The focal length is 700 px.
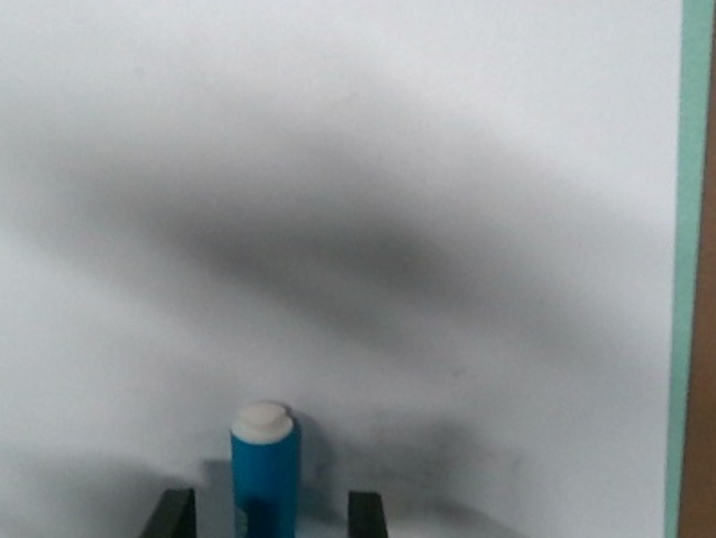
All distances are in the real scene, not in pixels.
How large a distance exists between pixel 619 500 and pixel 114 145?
0.16m

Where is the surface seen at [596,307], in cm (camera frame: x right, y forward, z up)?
(5.8, 17.3, -1.0)

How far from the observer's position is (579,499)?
183 millimetres

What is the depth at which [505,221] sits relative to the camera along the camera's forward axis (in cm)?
16.9

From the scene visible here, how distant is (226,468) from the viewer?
0.593 feet

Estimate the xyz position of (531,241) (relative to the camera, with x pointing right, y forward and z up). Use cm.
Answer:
(4.1, 17.0, 0.7)

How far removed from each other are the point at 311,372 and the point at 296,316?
1.5cm

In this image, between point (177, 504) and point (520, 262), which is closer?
point (177, 504)

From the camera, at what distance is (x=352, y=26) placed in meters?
0.16

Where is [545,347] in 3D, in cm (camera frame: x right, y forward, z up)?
(4.6, 17.5, -1.9)

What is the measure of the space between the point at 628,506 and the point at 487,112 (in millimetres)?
108

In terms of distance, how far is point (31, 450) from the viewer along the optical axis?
18.0cm

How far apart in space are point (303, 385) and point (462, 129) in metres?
0.07

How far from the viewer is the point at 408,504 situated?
7.19 inches

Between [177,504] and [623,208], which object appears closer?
[177,504]

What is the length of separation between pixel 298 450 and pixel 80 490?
6.2cm

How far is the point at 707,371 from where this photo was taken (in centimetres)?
17.7

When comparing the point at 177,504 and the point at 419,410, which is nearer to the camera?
the point at 177,504

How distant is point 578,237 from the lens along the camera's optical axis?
0.17 meters

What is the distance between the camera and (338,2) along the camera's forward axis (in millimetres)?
159

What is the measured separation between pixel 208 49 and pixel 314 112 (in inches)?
1.12
